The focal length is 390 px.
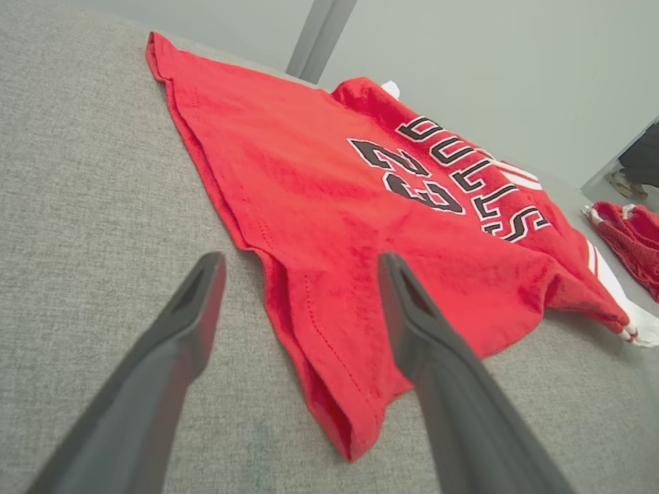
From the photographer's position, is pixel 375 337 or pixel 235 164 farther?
pixel 235 164

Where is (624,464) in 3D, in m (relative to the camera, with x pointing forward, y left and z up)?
(0.245, -0.180, -0.133)

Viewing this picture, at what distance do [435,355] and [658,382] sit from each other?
1.174 feet

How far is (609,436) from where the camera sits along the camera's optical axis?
0.823ft

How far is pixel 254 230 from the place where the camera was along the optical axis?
0.198 metres

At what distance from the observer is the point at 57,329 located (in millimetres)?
128

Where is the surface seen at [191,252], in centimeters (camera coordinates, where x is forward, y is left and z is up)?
(17.6, 6.5, -0.3)

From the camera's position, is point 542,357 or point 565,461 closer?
point 565,461

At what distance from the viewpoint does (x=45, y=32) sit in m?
0.243

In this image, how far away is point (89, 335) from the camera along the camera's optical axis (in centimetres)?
13.2

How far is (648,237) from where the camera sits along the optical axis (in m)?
0.472

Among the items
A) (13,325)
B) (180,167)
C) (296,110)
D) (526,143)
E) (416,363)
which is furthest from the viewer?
(526,143)

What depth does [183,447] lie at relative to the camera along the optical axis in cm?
12.9

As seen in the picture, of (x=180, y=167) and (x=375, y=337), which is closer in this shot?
(x=375, y=337)

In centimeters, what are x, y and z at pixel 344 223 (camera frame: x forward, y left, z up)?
(23.4, -0.9, 1.4)

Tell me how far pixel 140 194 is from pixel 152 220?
0.019 m

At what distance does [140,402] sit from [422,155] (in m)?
0.353

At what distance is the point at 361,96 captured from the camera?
1.295ft

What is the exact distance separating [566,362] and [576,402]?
0.088 ft

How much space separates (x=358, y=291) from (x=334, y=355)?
0.045 meters

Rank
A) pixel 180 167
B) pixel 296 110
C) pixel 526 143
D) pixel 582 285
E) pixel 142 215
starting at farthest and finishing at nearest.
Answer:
pixel 526 143, pixel 296 110, pixel 582 285, pixel 180 167, pixel 142 215

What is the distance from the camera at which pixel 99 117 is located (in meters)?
0.205

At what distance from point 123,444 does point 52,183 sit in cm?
15.5
